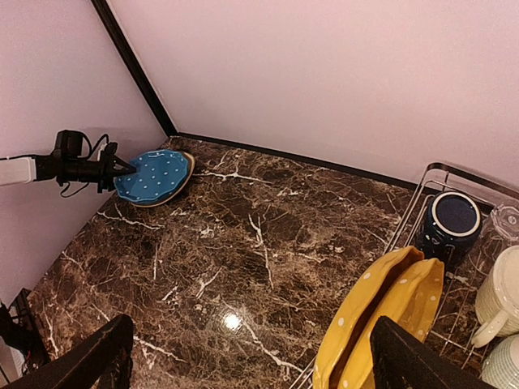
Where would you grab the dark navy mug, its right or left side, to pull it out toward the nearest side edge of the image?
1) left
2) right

2)

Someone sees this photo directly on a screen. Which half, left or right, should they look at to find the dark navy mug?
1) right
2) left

1)

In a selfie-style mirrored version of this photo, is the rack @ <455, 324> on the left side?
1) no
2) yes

2)

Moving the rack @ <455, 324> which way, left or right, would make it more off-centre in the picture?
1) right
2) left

1)

